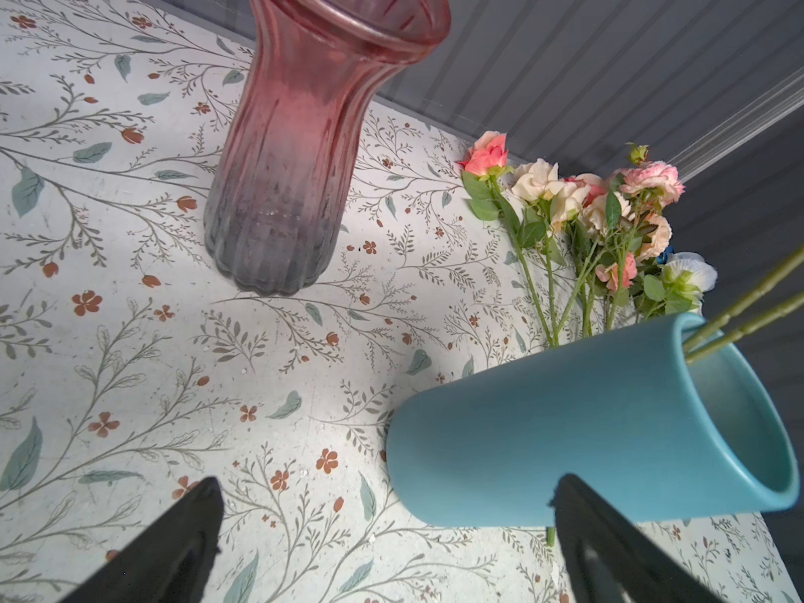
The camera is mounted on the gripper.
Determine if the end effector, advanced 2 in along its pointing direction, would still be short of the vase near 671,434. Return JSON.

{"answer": false}

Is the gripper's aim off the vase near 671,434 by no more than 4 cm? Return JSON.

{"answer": false}

